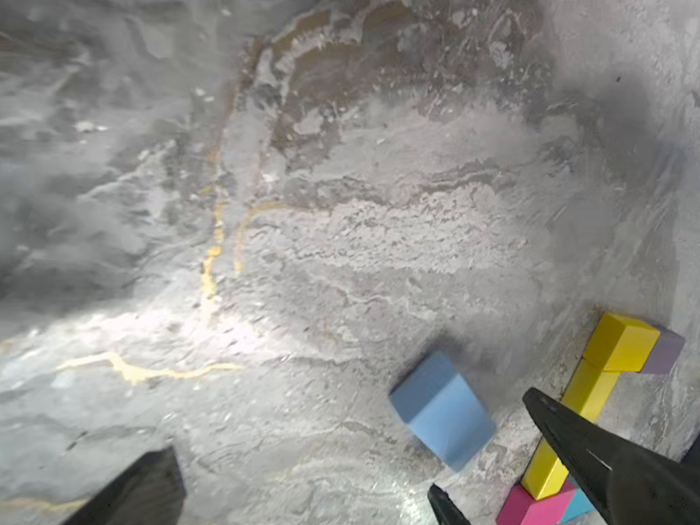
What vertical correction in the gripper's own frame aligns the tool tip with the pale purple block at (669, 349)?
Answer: Down 13.8 centimeters.
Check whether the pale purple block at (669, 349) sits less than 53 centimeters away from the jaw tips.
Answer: Yes.
